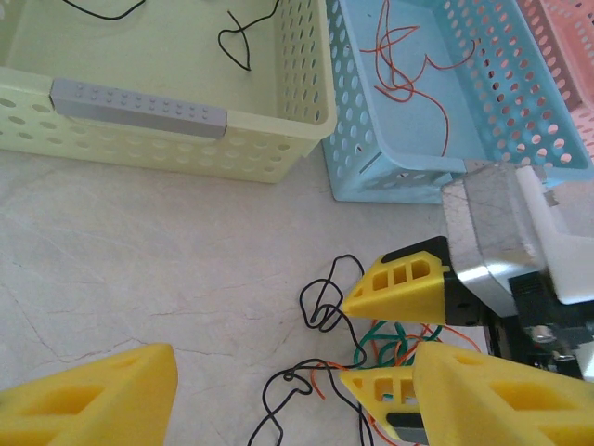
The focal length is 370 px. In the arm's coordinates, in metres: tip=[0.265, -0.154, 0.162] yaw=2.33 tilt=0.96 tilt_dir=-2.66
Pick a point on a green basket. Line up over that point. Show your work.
Green basket: pixel (278, 130)
Where the gripper would land: (204, 384)
Offset right in the picture ~ 0.013 m
Offset up in the picture ~ 0.123 m
Picture right, in the arm's axes = (cos(yaw), sin(yaw)) = (cos(2.33), sin(2.33)) = (-0.688, 0.725)
Picture up, in the arm's axes = (-sin(yaw), cos(yaw)) = (-0.725, -0.688)
Move = offset right * picture right + offset up * picture up = 0.013 * (-0.688, 0.725) + 0.123 * (-0.725, -0.688) = (-0.098, -0.075) m
Target = tip + move = (0.265, -0.154) + (-0.098, -0.075) = (0.167, -0.229) m
Distance to move = sqrt((-0.098)**2 + (-0.075)**2) = 0.123 m
Lined up before the move (within 0.02 m)? 0.123 >= 0.02, so no
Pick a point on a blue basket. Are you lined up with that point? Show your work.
Blue basket: pixel (400, 176)
Where the gripper would land: (204, 384)
Offset right in the picture ~ 0.111 m
Offset up in the picture ~ 0.132 m
Picture right, in the arm's axes = (cos(yaw), sin(yaw)) = (cos(2.33), sin(2.33)) = (-0.688, 0.725)
Picture up, in the arm's axes = (-sin(yaw), cos(yaw)) = (-0.725, -0.688)
Move = offset right * picture right + offset up * picture up = 0.111 * (-0.688, 0.725) + 0.132 * (-0.725, -0.688) = (-0.172, -0.010) m
Target = tip + move = (0.265, -0.154) + (-0.172, -0.010) = (0.093, -0.164) m
Distance to move = sqrt((-0.172)**2 + (-0.010)**2) = 0.172 m
Lined up (within 0.02 m)? 0.172 >= 0.02, so no
